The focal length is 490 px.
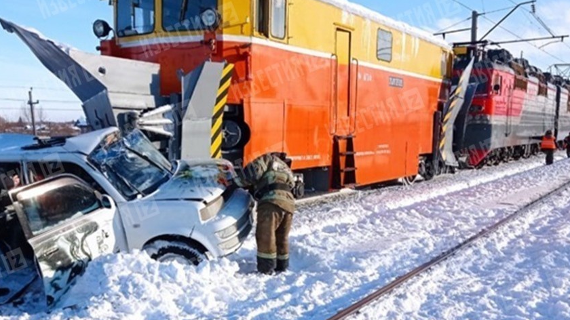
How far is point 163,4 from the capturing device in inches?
302

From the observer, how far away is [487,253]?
6577 millimetres

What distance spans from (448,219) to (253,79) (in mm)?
4140

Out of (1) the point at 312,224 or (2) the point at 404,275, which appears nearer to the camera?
(2) the point at 404,275

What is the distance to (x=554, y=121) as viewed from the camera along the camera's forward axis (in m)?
29.1

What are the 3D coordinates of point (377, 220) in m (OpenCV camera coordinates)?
(1.54, 1.00, 8.51)

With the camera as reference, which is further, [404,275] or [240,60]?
[240,60]

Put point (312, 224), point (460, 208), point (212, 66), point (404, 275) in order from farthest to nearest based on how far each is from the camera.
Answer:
1. point (460, 208)
2. point (312, 224)
3. point (212, 66)
4. point (404, 275)

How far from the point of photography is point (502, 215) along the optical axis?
9151mm

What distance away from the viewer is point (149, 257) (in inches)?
194

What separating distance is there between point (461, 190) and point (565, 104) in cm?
2408

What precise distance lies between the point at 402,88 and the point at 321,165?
4256 millimetres

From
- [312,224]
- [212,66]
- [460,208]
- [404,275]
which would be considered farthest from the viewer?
[460,208]

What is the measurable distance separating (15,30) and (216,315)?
4.74 metres

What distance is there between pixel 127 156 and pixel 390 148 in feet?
24.8

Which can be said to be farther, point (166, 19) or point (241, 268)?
point (166, 19)

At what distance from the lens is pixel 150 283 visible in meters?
4.58

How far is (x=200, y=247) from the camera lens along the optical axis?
202 inches

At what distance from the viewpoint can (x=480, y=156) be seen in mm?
18018

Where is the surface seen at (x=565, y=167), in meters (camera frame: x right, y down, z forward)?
(10.42, 0.24, 19.52)

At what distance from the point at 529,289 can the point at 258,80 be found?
14.7 feet

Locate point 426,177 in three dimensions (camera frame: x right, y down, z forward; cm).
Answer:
(417, 52, 1517)

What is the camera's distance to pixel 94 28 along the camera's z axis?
8254 millimetres
